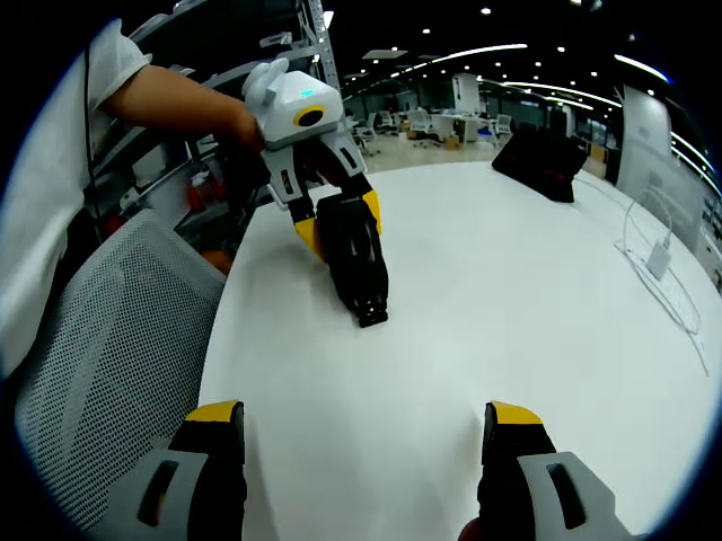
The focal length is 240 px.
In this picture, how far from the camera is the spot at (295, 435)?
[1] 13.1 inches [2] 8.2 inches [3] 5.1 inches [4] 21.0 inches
3
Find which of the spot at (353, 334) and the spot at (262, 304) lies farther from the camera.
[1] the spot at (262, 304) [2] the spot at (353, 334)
1
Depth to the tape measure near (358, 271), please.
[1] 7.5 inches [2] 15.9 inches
1
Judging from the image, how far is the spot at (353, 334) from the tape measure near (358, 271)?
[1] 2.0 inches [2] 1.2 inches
1
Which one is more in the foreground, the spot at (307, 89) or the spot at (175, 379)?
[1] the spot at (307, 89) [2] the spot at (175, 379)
1
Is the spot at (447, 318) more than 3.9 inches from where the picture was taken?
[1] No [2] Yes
2
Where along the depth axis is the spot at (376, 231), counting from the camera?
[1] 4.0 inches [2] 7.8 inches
2
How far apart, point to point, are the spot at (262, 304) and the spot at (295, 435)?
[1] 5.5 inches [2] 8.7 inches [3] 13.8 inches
1
